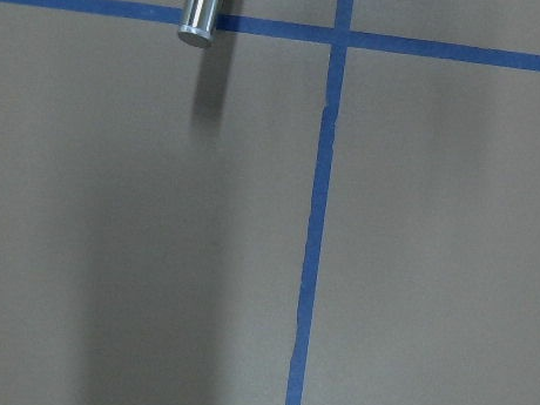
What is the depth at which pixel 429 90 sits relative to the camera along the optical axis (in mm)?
341

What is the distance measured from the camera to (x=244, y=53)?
34.7cm

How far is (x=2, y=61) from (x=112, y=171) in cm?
9.6

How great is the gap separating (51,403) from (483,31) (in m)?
0.361

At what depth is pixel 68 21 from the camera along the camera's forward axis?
353 mm

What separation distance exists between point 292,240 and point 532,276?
0.156m

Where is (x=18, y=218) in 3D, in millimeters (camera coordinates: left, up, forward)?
(157, -11, 352)

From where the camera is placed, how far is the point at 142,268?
347 millimetres

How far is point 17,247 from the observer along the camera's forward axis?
1.153 feet

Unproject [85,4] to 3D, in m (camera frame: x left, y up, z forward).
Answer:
(0.114, 0.123, 0.352)

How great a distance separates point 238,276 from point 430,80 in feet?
0.570

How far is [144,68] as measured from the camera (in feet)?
1.147

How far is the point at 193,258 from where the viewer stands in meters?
0.346

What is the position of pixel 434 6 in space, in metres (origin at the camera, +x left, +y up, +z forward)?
(-0.104, 0.124, 0.341)

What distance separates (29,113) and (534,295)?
33.9cm

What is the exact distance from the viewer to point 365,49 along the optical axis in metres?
0.343

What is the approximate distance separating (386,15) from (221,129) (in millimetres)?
127

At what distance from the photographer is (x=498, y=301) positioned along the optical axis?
0.336 metres
